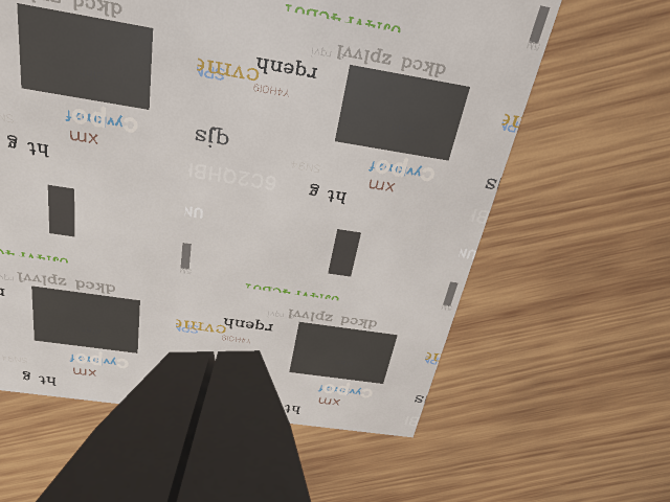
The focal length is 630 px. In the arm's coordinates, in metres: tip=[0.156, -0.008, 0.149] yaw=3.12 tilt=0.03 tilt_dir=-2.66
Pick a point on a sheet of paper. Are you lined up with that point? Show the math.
Sheet of paper: at (252, 189)
Going straight down, the gripper lands at: (270, 110)
Error right in the image ~ -0.008 m
Error up in the image ~ -0.030 m
Image right, in the arm's axes = (cos(yaw), sin(yaw)) = (cos(3.12), sin(3.12)) = (-1.000, 0.022)
Image up, in the arm's axes = (-sin(yaw), cos(yaw)) = (-0.022, -1.000)
Move = error right * image right + error up * image up = -0.008 * (-1.000, 0.022) + (-0.030) * (-0.022, -1.000) = (0.009, 0.030) m
Goal = tip + move = (0.156, -0.008) + (0.009, 0.030) = (0.165, 0.022) m
Length of the move = sqrt(0.009**2 + 0.030**2) = 0.031 m
Lined up (within 0.02 m)? 0.031 >= 0.02, so no
